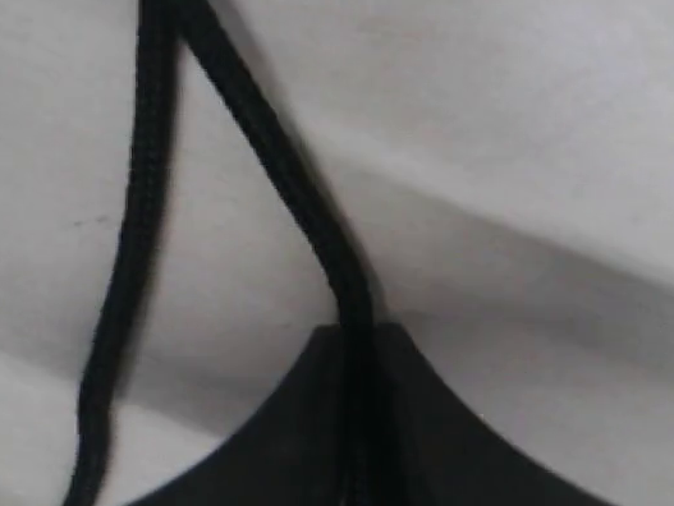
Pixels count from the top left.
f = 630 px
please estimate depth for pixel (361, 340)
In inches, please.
4.9 inches

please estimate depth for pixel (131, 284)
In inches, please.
5.1 inches

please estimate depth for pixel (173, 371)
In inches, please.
5.5 inches

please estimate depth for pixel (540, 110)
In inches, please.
4.2 inches

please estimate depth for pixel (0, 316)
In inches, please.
5.5 inches

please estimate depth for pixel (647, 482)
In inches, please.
5.3 inches

